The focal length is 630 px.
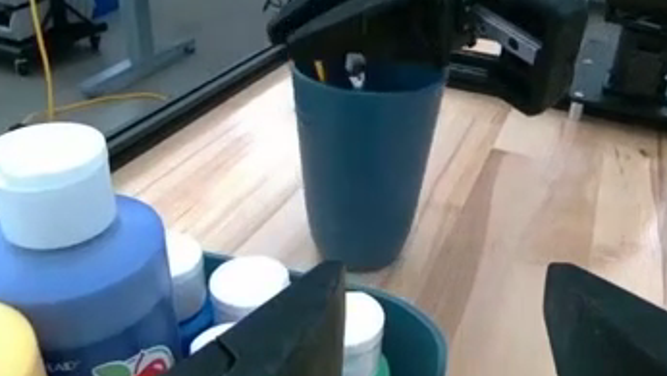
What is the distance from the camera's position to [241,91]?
61.2 cm

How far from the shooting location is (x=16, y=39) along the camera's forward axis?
2.752m

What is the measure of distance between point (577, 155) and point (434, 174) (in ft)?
0.451

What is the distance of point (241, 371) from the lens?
69 mm

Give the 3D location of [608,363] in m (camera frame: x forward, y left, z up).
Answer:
(0.078, -0.036, -0.023)

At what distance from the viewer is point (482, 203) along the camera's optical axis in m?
0.451

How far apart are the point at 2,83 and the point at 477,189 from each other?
8.978ft

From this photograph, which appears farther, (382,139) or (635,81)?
(635,81)

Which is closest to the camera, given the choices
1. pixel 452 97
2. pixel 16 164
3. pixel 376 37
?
pixel 16 164

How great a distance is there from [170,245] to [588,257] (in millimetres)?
284

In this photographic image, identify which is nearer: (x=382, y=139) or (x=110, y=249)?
(x=110, y=249)

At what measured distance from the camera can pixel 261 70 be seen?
646 mm

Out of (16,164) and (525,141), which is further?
(525,141)

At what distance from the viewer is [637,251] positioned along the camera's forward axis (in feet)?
1.320

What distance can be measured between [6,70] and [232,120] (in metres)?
2.693

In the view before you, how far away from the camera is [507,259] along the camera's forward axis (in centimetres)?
39.4

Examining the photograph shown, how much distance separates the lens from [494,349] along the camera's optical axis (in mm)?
326

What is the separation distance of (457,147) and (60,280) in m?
0.415

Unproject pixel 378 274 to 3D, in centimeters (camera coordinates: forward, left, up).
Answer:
(37.8, -2.8, -5.3)

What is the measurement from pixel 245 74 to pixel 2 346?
505mm

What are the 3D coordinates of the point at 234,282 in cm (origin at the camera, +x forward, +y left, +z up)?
(21.3, 3.3, -3.2)

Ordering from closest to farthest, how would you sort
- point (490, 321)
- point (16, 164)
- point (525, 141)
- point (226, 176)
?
point (16, 164) < point (490, 321) < point (226, 176) < point (525, 141)

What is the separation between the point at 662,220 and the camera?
436 mm
